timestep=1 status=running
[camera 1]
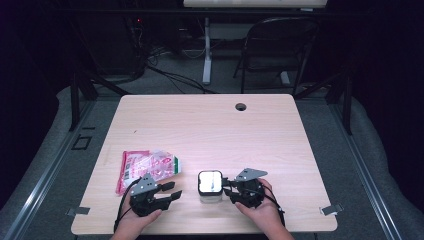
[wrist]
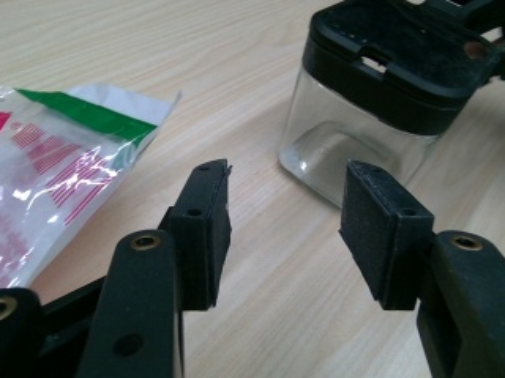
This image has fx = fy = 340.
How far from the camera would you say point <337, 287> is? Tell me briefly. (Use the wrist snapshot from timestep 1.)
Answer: Its depth is about 16.4 centimeters.
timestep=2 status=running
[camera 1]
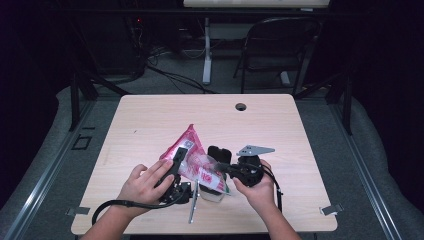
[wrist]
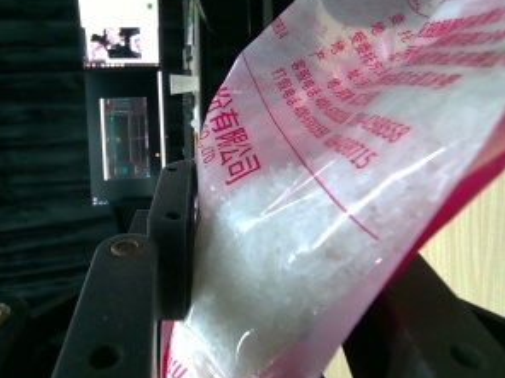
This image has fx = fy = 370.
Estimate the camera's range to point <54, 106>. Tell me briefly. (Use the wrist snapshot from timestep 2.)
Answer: It's roughly 193.8 centimeters from the lens.
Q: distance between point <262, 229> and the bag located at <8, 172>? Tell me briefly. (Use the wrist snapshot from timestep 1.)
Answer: It comes to 11.1 centimeters.
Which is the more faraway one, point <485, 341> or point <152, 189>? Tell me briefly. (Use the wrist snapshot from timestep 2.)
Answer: Point <152, 189> is more distant.
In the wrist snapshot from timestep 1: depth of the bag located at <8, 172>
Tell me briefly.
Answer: That's 12.5 centimeters.
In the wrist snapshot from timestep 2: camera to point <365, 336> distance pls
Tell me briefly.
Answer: Looks like 7.2 centimeters.
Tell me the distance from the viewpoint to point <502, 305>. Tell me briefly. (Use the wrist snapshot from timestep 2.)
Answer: That's 27.5 centimeters.
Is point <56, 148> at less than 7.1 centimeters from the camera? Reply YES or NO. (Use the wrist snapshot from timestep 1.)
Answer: NO
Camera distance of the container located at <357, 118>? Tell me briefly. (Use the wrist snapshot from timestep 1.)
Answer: The container located at <357, 118> sits about 15.1 centimeters away.
